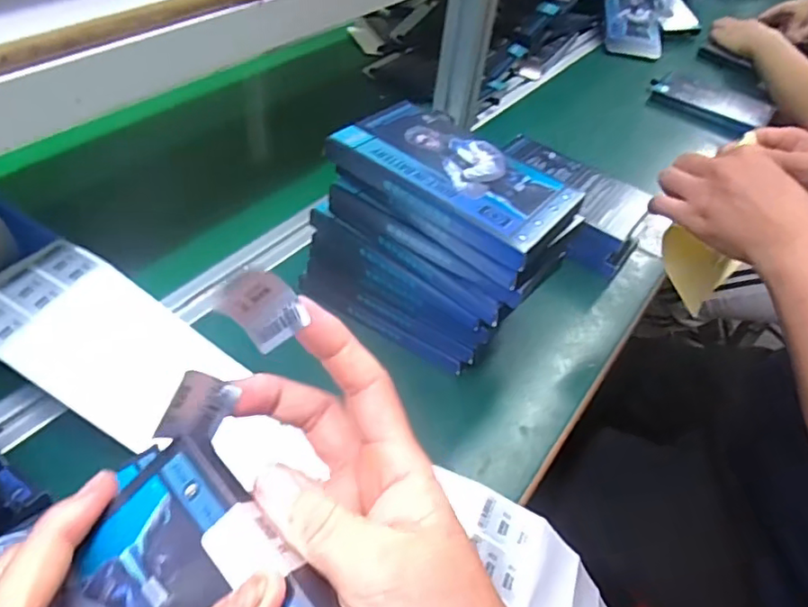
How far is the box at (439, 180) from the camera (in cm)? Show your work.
Endpoints: (343, 127), (548, 243)
Physical size ≈ 16.6 cm
Size in the image = √((548 − 343)² + (243 − 127)²) = 236 px
Focal length ≈ 590 px
Depth = focal length × physical size ÷ size in the image = 590 × 16.6 ÷ 236 = 41.5 cm
